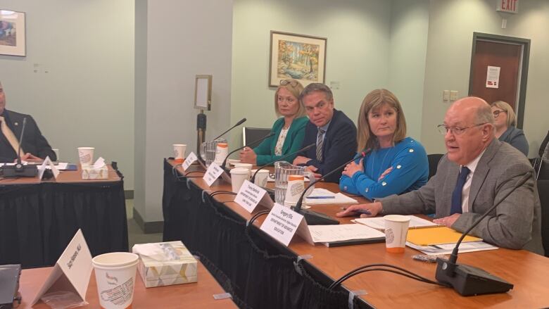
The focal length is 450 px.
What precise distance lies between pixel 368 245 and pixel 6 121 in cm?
336

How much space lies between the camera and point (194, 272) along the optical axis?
3.67ft

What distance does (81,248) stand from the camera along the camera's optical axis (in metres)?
1.07

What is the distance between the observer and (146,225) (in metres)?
4.01

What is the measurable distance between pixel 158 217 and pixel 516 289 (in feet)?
11.1

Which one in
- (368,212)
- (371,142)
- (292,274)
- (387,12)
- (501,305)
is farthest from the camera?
(387,12)

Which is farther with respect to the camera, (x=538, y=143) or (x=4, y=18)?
(x=538, y=143)

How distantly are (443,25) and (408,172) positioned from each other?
156 inches

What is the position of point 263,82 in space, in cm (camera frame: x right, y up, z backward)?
(-13, 85, -534)

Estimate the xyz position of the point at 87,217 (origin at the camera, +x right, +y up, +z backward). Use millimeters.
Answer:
(-1089, -369, -2648)

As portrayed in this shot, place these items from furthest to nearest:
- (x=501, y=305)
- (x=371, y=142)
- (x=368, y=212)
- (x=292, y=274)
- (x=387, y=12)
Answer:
(x=387, y=12), (x=371, y=142), (x=368, y=212), (x=292, y=274), (x=501, y=305)

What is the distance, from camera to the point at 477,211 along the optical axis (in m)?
1.63

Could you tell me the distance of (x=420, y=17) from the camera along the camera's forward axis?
5.46 metres

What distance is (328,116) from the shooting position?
293cm

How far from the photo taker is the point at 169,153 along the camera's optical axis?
4.07 m

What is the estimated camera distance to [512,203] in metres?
1.46

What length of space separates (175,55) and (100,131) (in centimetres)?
163

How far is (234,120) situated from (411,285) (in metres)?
4.29

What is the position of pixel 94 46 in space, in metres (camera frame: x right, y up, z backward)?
(-1.94, 1.16, -4.91)

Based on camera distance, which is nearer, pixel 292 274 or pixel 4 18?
pixel 292 274

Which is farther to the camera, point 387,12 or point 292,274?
point 387,12

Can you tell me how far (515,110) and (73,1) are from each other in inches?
219

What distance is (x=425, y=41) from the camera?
5.37 meters
